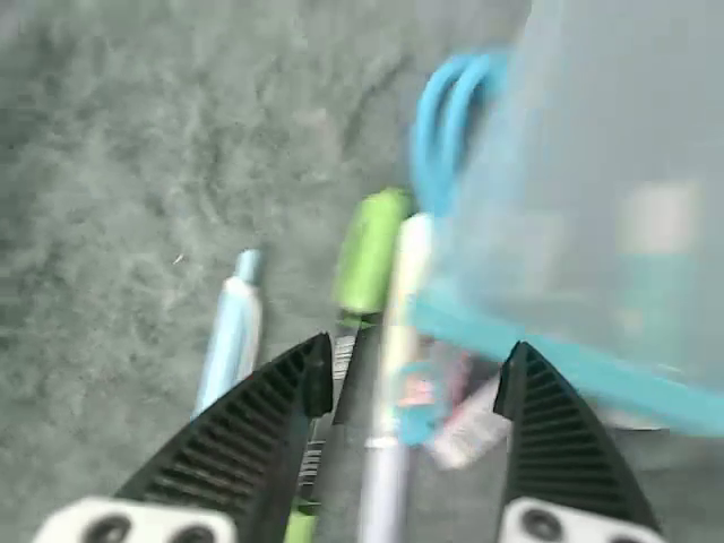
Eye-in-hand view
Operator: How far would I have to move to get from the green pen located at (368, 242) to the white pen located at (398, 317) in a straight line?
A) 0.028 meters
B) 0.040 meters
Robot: A) 0.028 meters
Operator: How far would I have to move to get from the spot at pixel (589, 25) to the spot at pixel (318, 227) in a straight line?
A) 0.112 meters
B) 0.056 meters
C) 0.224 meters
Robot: A) 0.112 meters
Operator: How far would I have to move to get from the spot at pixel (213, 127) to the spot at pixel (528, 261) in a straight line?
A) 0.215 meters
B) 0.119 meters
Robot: B) 0.119 meters
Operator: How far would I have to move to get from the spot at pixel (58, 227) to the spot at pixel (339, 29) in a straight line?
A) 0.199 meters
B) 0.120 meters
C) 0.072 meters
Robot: B) 0.120 meters
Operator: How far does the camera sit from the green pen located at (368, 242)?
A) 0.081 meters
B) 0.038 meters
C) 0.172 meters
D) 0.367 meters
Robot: C) 0.172 meters
